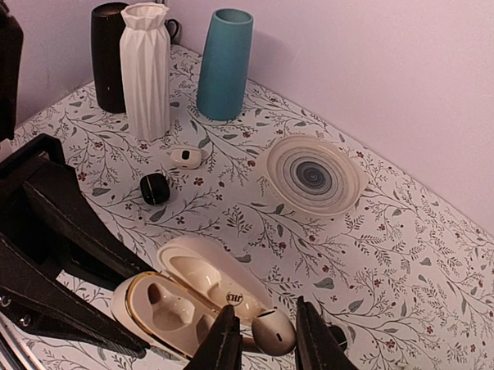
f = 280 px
Seen from the camera, does the white vase at [144, 42] appear farther or closer than the white earbud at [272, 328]?
farther
So in this frame, is the gripper off to the left or the right of the teal vase at [228, 42]?
right
Direction check: does moving the white vase at [144, 42] to the teal vase at [228, 42] mean going left or right in the image?
right
Which way along the image's horizontal axis does the white earbud need to go to meet the white vase at [144, 42]? Reply with left or right.
left
